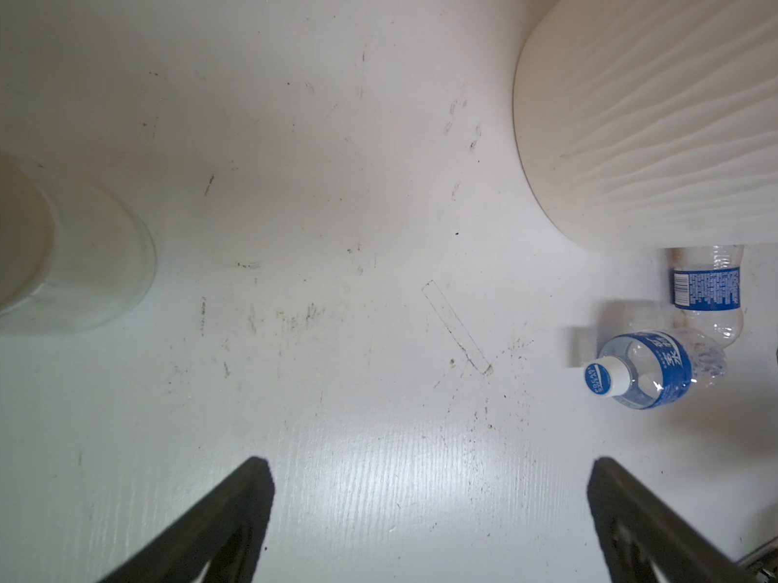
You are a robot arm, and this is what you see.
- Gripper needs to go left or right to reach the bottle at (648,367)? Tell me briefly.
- To bring the tool in line with the bottle at (648,367), nudge it right.
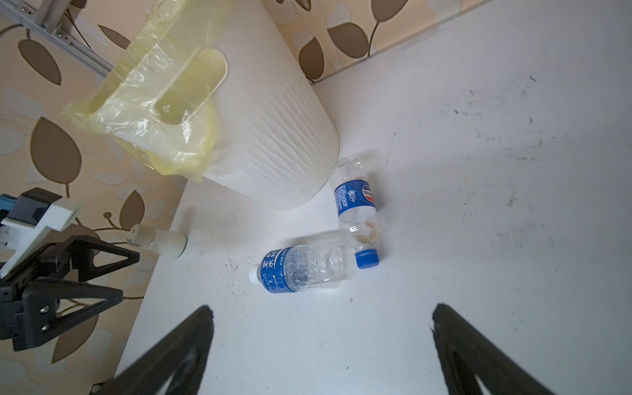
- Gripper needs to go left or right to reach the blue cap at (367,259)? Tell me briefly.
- To bring the tool in line with the blue cap at (367,259), nudge it right.
